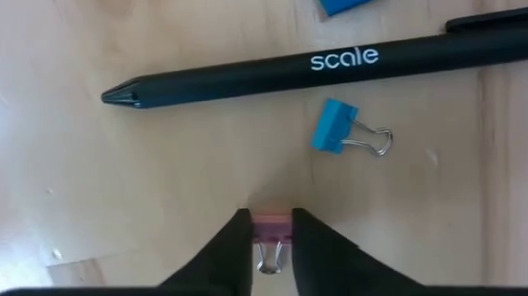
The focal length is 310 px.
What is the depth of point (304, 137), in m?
0.094
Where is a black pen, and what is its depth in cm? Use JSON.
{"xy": [498, 37], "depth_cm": 7.7}
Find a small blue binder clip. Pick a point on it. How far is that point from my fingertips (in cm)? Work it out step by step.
Where the fingertips would meet: at (271, 223), depth ≈ 11.0 cm
Small blue binder clip: at (337, 121), depth ≈ 8.9 cm
Forward = object depth − fingertip depth = 8.9 − 11.0 = -2.1 cm
Right of the fingertips ≈ 1.7 cm
Down from the fingertips ≈ -3.3 cm
Total distance = √(forward² + right² + down²) = √((-2.1)² + 1.7² + (-3.3)²) = 4.3 cm
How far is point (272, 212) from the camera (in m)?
0.103
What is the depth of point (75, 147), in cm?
10.1
